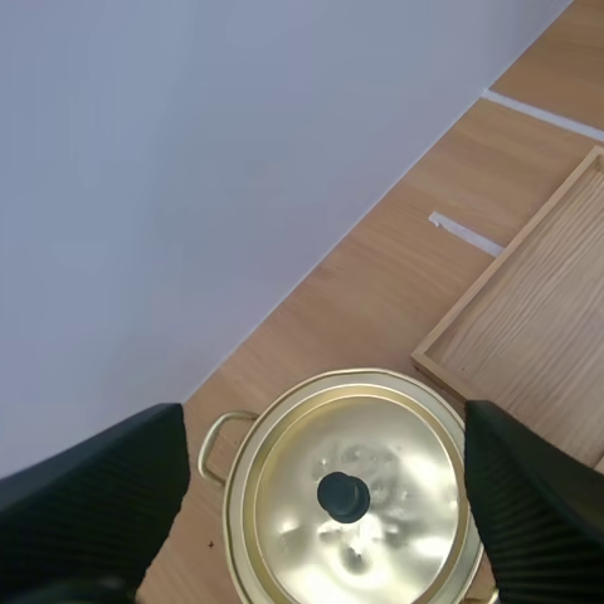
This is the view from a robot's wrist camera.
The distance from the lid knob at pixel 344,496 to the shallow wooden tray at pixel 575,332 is 21.9 centimeters.
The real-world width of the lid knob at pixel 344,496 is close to 3.0 centimeters.
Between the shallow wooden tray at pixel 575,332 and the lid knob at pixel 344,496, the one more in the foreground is the lid knob.
